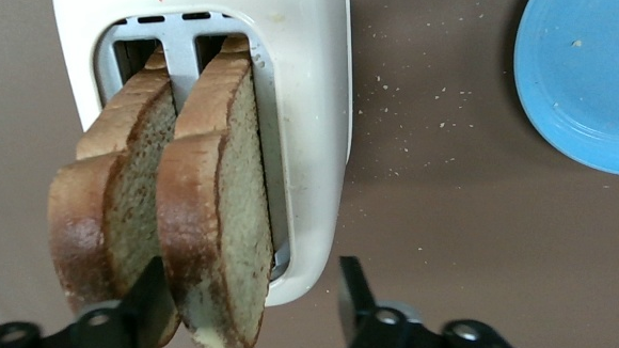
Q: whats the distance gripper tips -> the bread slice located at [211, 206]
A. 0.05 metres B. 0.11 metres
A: A. 0.05 metres
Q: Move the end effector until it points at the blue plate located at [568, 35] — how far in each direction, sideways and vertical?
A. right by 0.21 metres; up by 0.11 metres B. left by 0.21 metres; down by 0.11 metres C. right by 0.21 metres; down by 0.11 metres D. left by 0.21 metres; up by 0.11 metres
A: A. right by 0.21 metres; up by 0.11 metres
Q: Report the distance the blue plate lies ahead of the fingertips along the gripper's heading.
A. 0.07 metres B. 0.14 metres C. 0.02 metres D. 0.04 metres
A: B. 0.14 metres
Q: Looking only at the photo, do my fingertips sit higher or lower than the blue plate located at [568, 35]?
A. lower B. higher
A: A. lower
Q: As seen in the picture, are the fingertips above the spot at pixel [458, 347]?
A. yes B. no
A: A. yes
